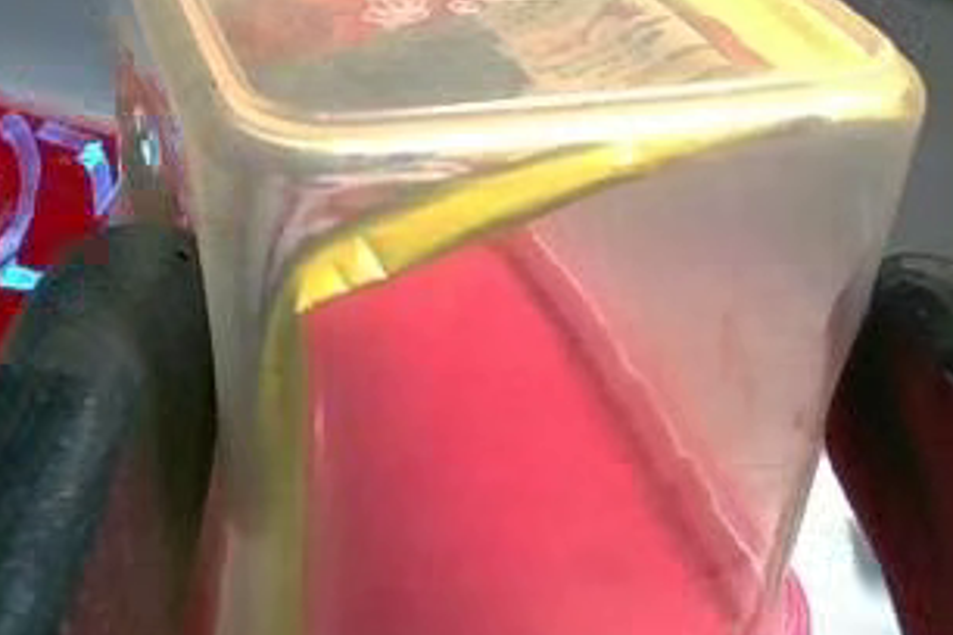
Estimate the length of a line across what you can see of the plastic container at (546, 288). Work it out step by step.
True size: about 4.6 cm
Opposite edges: (212, 313), (874, 265)
Size in pixels = sqrt((874 - 212)^2 + (313 - 265)^2) = 664 px
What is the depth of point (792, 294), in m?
0.088
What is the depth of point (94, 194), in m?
0.505
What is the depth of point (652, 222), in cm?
8.4
